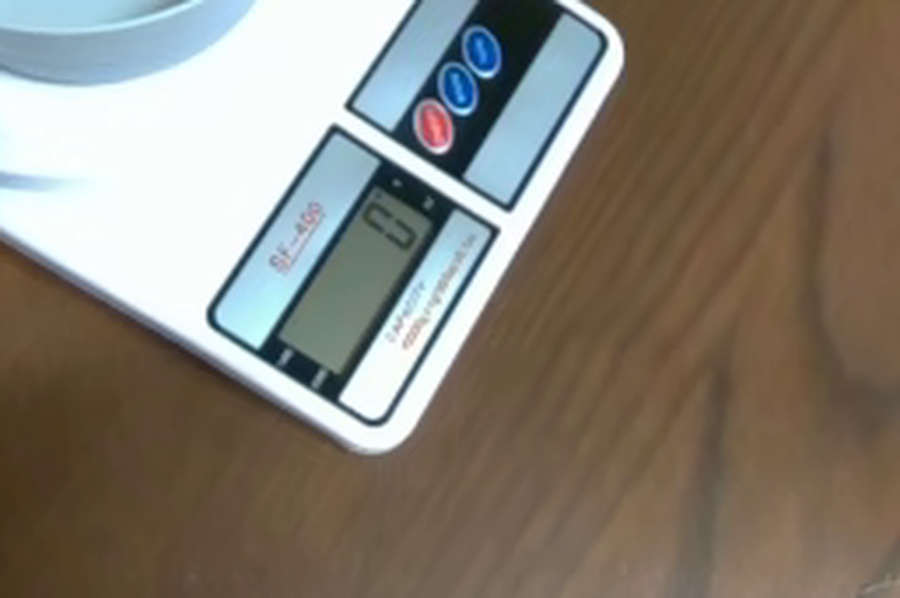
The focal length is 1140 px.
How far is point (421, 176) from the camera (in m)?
0.323
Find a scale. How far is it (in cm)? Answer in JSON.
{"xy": [281, 190], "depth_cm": 31.2}
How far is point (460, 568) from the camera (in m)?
0.307
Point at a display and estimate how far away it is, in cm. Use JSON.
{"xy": [351, 288], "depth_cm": 31.0}
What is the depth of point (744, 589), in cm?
31.4
